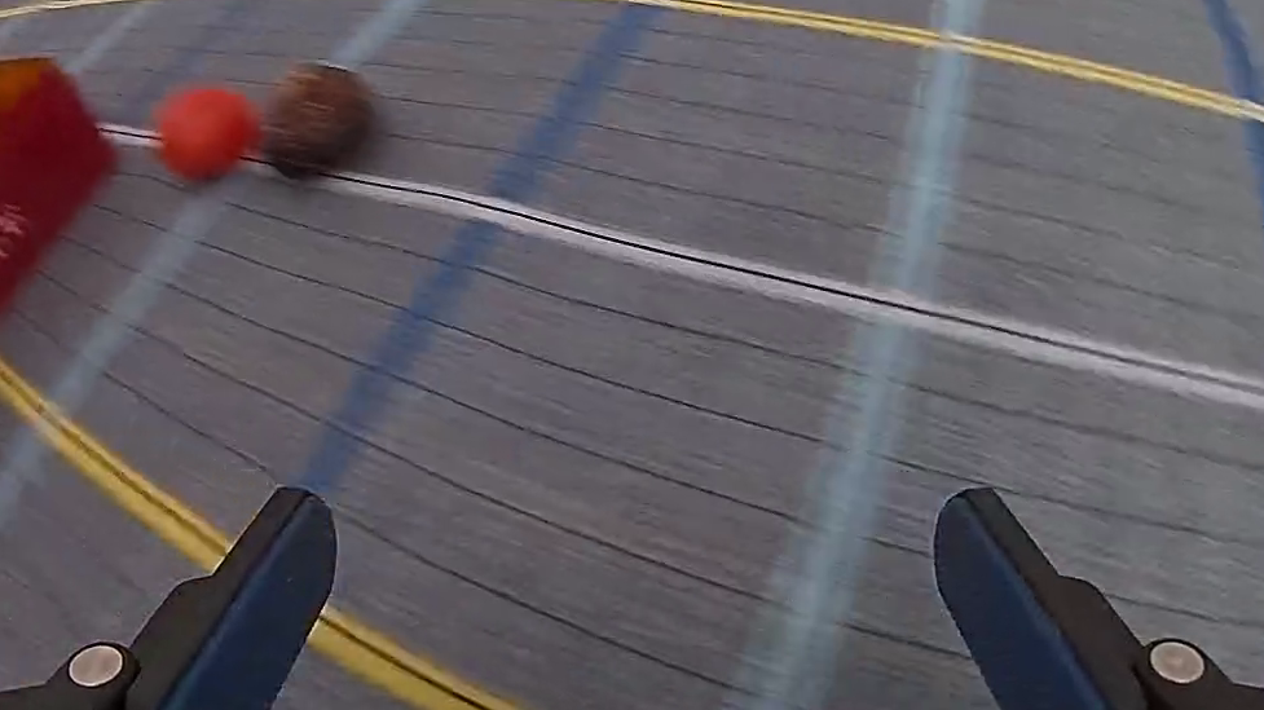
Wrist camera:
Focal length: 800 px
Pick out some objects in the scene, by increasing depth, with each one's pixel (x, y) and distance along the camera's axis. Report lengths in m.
- dark brown ball: [317, 119]; 0.219 m
- red ball: [203, 132]; 0.226 m

